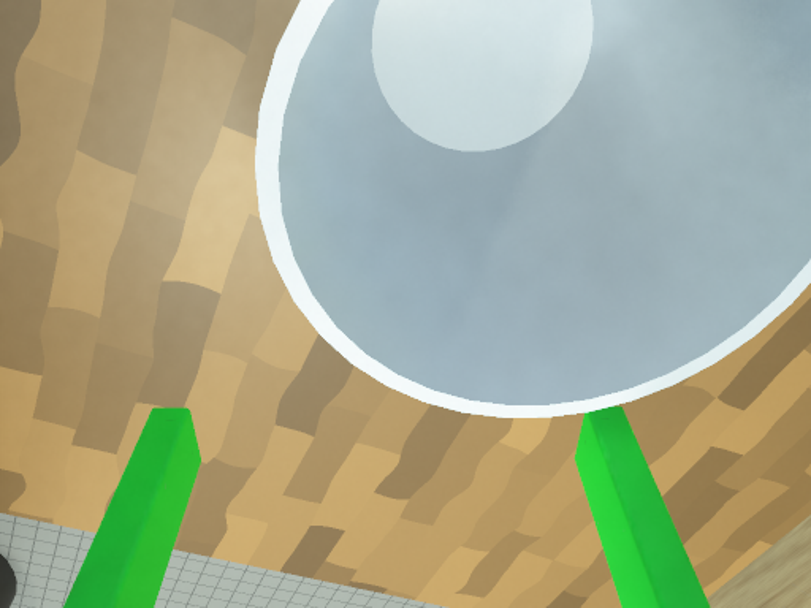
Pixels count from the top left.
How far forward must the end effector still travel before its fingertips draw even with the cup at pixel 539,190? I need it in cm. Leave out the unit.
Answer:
5.4
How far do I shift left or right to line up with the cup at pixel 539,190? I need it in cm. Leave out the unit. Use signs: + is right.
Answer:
+3.6
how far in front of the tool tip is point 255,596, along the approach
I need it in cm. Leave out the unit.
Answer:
8.5
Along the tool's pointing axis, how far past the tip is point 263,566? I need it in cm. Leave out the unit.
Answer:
8.4
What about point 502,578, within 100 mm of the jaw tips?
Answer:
no
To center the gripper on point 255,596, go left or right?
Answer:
left
